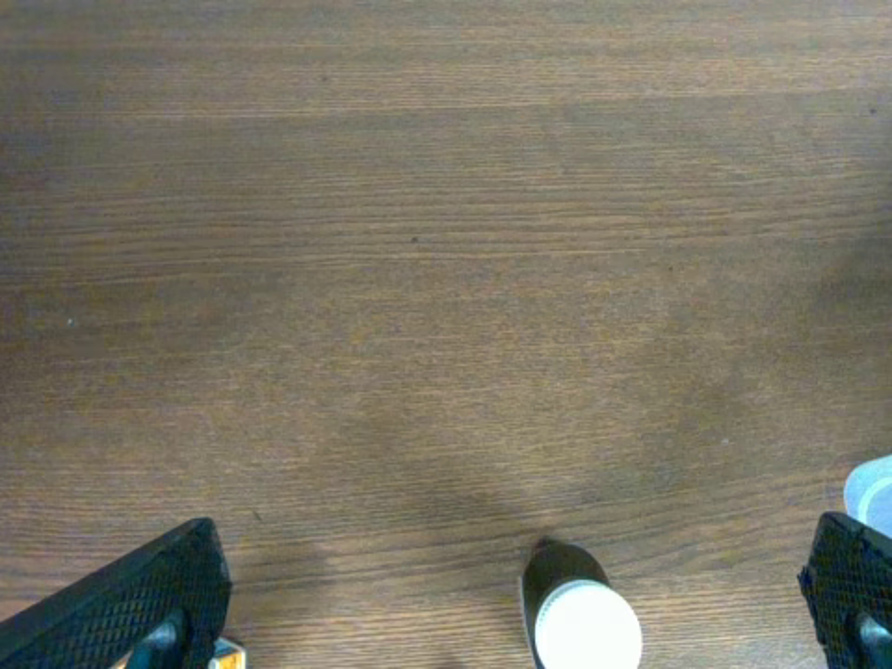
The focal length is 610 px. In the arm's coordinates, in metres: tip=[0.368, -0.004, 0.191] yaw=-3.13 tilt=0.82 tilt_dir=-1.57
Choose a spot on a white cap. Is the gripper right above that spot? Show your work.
White cap: pixel (588, 625)
Where the gripper would land: (514, 562)
Offset right in the picture ≈ 0.022 m
Offset up in the picture ≈ -0.017 m
Picture right, in the arm's axes = (cos(yaw), sin(yaw)) = (cos(-3.13), sin(-3.13)) = (-1.000, -0.012)
Picture up, in the arm's axes = (-sin(yaw), cos(yaw)) = (0.012, -1.000)
Move = offset right × picture right + offset up × picture up = 0.022 × (-1.000, -0.012) + (-0.017) × (0.012, -1.000) = (-0.022, 0.017) m
Goal = tip + move = (0.368, -0.004) + (-0.022, 0.017) = (0.346, 0.013) m
Distance to move = √((-0.022)² + 0.017²) = 0.028 m
Lined up (within 0.02 m)? 0.028 ≥ 0.02, so no
